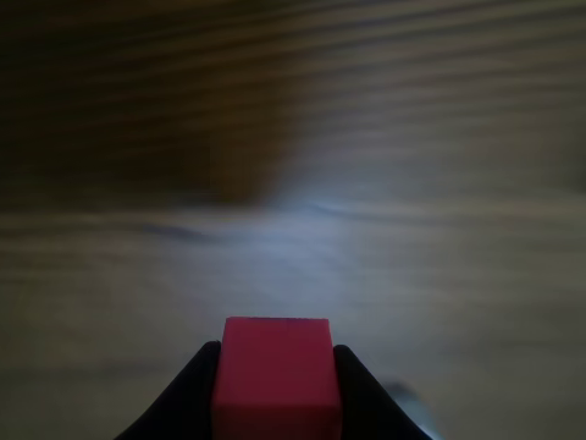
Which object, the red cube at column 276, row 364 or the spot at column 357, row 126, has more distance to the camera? the spot at column 357, row 126
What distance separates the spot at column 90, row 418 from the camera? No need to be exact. 18cm
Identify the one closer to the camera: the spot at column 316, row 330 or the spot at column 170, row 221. the spot at column 316, row 330
